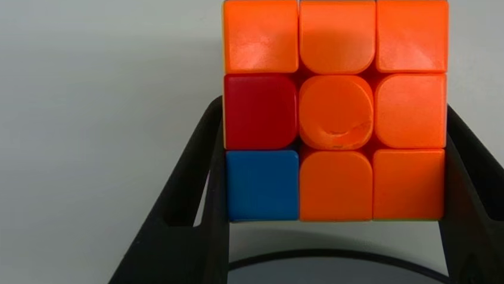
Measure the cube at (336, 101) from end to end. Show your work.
True size: about 2.0 cm
Endpoints: (336, 75), (336, 150)
Size in the image = 150 - 75 = 75 px
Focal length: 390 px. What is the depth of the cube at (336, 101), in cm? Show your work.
Distance from the camera = focal length * true size / size in the image = 390 * 2.0 / 75 = 10.4 cm
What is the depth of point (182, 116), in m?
0.176
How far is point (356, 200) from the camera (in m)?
0.105
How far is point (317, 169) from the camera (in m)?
0.104
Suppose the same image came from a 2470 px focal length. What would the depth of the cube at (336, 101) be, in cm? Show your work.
Distance from the camera = focal length * true size / size in the image = 2470 * 2.0 / 75 = 65.9 cm
